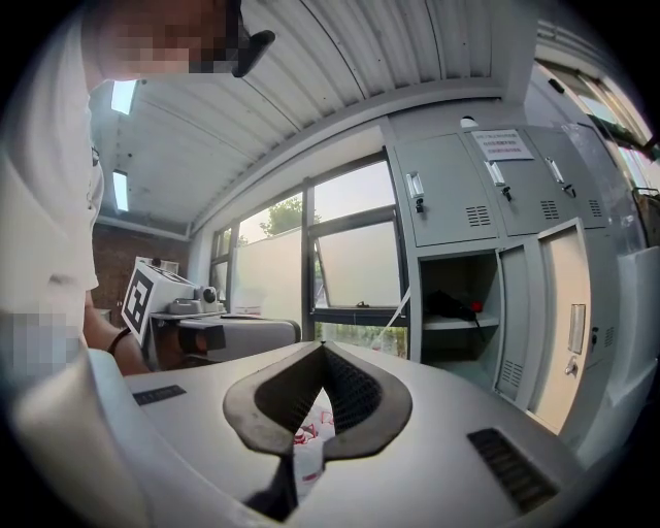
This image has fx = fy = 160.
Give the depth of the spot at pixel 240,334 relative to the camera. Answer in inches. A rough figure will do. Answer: 5 inches.
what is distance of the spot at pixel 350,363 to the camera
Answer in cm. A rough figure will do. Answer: 8 centimetres.
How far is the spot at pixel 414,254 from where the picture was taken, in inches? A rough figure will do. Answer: 18 inches.
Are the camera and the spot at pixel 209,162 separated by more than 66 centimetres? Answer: Yep.
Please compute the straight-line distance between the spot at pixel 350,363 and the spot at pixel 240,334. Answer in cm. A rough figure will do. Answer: 10 centimetres.
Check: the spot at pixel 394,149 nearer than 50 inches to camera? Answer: Yep.
